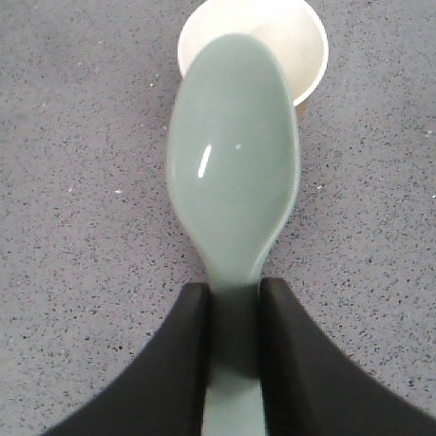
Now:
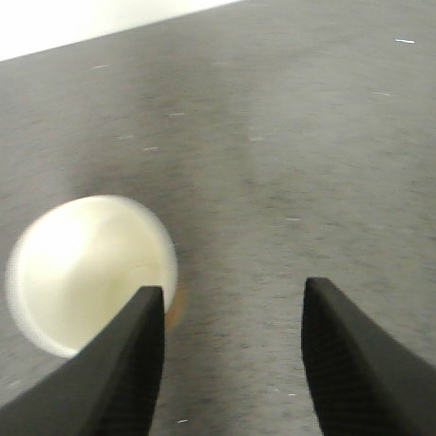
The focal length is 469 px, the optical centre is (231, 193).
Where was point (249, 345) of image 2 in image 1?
[359, 199]
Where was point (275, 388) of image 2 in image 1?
[380, 239]
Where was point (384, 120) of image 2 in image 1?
out of view
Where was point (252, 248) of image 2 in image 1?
[374, 117]
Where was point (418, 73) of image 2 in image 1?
out of view
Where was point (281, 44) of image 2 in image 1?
out of view
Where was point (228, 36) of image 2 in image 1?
out of view
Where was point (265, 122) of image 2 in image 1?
[404, 7]
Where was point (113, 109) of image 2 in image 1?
out of view
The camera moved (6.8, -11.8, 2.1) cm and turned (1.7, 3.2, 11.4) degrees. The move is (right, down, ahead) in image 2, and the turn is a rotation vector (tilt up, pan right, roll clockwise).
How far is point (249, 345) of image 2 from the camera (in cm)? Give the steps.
Same point in image 1: (359, 199)
Lens distortion: small
With the camera's turn undone = (359, 199) rotated by (-1.7, -3.2, -11.4) degrees = (331, 190)
Parallax in y = 190 - 345 = -155 px
Pixels from centre = 190 - 193 = -3 px
Depth = (focal length * move down - pixels from centre * move ahead) / parallax = (469 * (-11.8) - (-3) * 2.1) / (-155) = (-5534.2 - (-6.3)) / (-155) = -5527.9 / (-155) = 35.7 cm
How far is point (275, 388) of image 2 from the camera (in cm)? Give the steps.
Same point in image 1: (380, 239)
Lens distortion: small
With the camera's turn undone = (380, 239) rotated by (-1.7, -3.2, -11.4) degrees = (360, 225)
Parallax in y = 225 - 388 = -163 px
Pixels from centre = 225 - 193 = 32 px
Depth = (focal length * move down - pixels from centre * move ahead) / parallax = (469 * (-11.8) - 32 * 2.1) / (-163) = (-5534.2 - 67.2) / (-163) = -5601.4 / (-163) = 34.4 cm
